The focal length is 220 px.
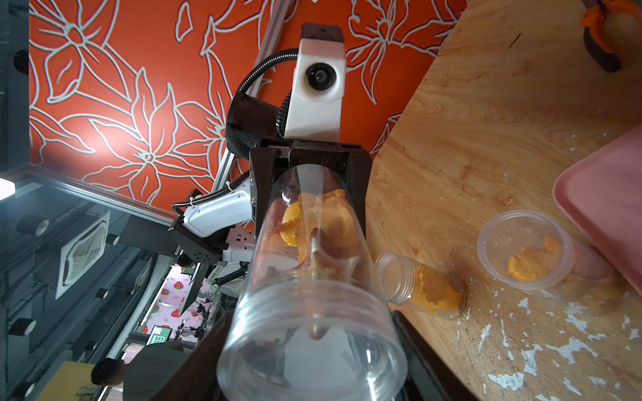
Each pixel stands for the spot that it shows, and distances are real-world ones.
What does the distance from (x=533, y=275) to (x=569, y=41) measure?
34.5 cm

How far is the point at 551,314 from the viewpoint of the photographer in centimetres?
25.0

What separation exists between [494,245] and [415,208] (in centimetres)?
26.9

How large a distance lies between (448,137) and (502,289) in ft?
0.967

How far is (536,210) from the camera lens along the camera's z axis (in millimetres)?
296

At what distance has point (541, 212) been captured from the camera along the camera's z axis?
29.0 cm

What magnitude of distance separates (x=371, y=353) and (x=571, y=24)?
1.762 feet

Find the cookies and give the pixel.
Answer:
[323,222]

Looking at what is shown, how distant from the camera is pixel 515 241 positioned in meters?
0.224

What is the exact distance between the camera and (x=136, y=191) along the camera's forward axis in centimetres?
72.5

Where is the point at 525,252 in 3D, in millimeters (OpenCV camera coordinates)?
(214, 54, 227)

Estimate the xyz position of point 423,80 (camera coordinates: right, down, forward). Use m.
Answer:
(0.308, -0.303, 0.635)

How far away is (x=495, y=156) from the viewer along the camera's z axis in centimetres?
37.1

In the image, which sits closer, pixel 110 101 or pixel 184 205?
pixel 184 205

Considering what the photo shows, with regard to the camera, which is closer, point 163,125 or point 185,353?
point 163,125

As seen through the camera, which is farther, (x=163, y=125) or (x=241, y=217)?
(x=163, y=125)

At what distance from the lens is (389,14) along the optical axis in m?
0.606

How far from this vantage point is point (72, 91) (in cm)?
58.6
